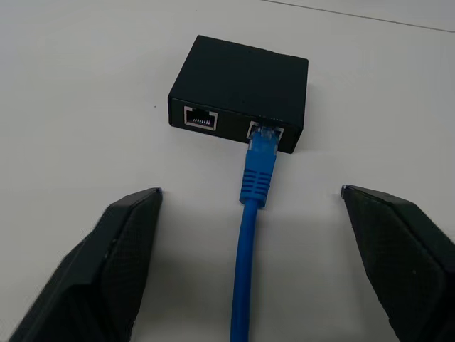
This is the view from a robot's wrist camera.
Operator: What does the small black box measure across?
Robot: 54 millimeters
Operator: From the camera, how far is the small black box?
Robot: 118 millimeters
